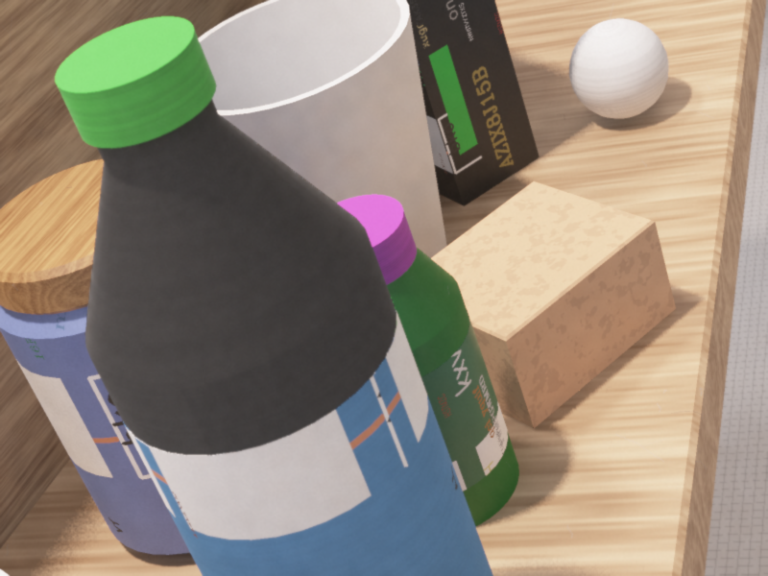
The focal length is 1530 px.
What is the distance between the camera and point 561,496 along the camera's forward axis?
0.459m

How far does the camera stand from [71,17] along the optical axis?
21.52 inches

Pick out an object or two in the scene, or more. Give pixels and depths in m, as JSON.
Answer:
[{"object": "bottle", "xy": [252, 337], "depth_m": 0.315}, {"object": "box", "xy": [557, 293], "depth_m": 0.478}]

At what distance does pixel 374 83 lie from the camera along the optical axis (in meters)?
0.513

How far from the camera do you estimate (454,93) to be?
1.924 feet

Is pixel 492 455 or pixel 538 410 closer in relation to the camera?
pixel 492 455

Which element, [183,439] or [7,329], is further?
[7,329]

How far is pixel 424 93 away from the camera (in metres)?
0.581

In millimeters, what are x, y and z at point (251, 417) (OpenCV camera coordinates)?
(-28, 27, 322)

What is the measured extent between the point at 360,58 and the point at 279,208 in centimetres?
26.8

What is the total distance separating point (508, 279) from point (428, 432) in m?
0.141

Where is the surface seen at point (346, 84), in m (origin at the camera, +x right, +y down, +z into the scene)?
(-0.012, -0.067, 0.505)

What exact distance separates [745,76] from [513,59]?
111 millimetres

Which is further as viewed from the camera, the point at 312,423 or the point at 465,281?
the point at 465,281

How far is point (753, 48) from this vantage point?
0.669m

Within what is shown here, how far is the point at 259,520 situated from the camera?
13.32 inches

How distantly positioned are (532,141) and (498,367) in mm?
160

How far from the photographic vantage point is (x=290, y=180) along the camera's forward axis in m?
0.329
